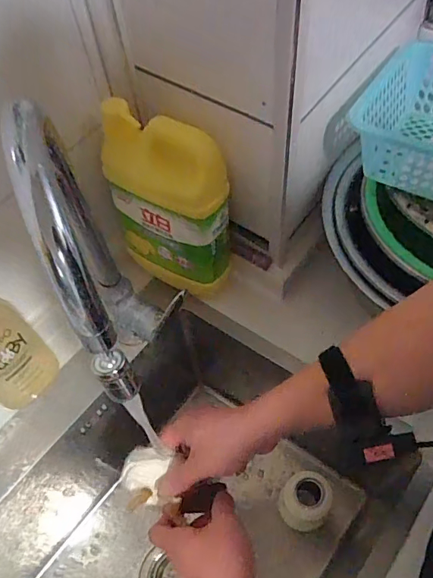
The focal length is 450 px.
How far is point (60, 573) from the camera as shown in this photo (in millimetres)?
590

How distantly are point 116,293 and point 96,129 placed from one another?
0.19 metres

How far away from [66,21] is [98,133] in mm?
107

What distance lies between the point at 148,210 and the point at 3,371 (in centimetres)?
24.3

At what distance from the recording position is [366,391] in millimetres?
348

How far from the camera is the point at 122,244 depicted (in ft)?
2.13

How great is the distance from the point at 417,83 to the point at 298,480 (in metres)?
0.51

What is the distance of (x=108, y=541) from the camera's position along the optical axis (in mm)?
622

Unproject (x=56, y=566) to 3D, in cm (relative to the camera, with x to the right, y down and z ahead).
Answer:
(-23.1, 40.0, 59.7)

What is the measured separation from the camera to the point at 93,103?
1.768ft

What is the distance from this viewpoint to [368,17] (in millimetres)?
789

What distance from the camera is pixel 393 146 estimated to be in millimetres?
481

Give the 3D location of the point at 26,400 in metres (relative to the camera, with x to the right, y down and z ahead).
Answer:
(-0.230, 0.139, 0.544)

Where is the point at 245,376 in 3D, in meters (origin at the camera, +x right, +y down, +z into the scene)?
(0.042, 0.130, 0.634)

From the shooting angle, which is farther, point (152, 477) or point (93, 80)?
point (93, 80)

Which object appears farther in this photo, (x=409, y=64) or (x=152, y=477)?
(x=409, y=64)

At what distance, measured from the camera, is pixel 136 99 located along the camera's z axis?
0.55m

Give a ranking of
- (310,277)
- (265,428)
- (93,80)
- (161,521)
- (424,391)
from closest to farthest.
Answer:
(424,391) < (265,428) < (161,521) < (93,80) < (310,277)

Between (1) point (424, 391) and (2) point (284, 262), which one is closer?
(1) point (424, 391)

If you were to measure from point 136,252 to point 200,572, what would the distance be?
41.2 cm

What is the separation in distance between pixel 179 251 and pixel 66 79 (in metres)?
0.20

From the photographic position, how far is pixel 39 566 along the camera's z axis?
59.7 centimetres

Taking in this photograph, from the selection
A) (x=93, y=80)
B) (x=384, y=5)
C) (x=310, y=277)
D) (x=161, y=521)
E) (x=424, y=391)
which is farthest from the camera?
(x=384, y=5)
